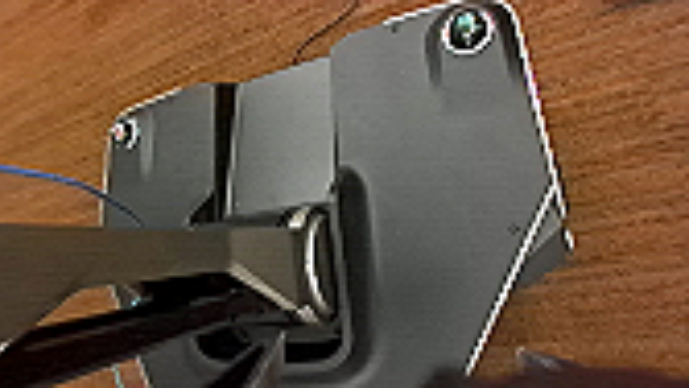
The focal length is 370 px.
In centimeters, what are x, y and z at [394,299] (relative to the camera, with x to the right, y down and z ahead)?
(5.1, 11.0, 38.8)

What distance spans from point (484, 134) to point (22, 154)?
3.498ft

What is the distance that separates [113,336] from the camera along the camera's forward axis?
0.699 ft

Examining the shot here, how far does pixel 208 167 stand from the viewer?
0.54m

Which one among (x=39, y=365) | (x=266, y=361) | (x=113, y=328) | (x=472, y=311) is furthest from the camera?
(x=472, y=311)

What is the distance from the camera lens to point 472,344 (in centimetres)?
36.7

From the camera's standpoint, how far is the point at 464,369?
1.195 ft

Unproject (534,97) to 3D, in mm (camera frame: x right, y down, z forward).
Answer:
(199, -102, 392)

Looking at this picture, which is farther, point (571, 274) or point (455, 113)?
point (571, 274)

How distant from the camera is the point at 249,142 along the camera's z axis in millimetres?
560

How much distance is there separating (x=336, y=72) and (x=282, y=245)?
254mm

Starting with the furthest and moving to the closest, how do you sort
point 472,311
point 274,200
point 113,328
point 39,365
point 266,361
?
point 274,200 → point 472,311 → point 113,328 → point 39,365 → point 266,361

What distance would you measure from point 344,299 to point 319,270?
0.04 metres

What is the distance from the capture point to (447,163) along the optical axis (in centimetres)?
41.0

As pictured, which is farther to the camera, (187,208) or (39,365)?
(187,208)

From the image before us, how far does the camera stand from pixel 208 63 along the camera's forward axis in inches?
27.64

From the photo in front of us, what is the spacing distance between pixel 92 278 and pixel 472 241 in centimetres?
32.1

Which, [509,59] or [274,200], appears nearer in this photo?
[509,59]

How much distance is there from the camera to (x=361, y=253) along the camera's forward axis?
0.40 meters

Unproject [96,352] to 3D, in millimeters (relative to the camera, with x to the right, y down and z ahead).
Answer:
(-137, 88, 205)

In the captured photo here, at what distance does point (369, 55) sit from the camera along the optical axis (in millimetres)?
472

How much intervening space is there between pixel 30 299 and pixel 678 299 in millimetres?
646

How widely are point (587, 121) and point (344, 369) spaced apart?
1.447 feet
